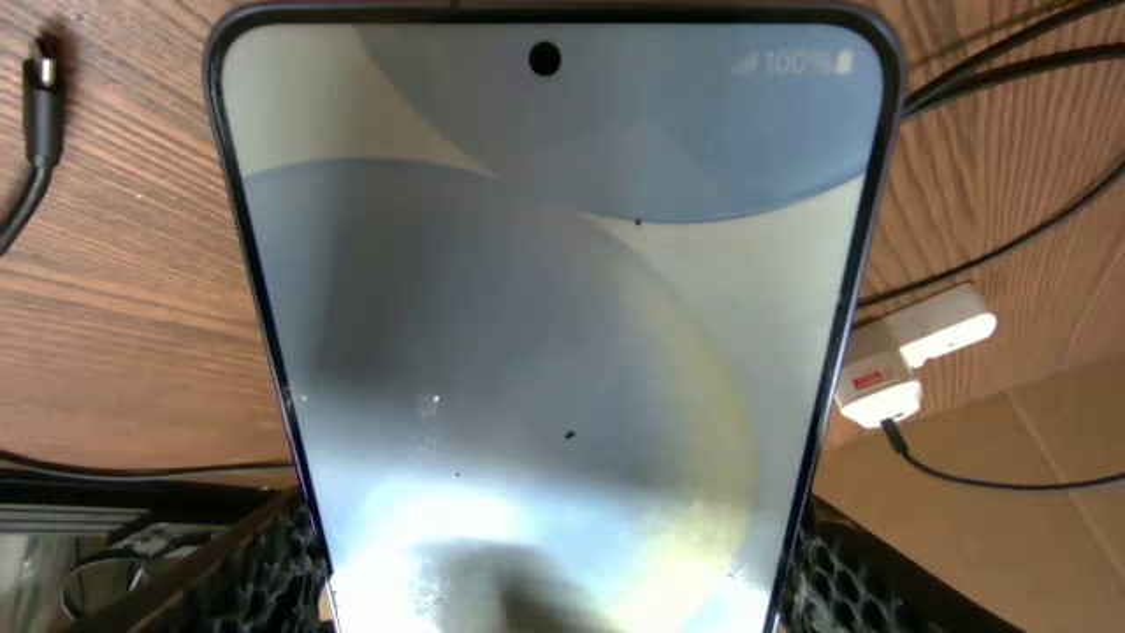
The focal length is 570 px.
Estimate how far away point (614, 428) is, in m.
0.077
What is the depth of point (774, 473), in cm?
7.8
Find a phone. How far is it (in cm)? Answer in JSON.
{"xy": [556, 190], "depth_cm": 6.4}
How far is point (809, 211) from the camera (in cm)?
6.4
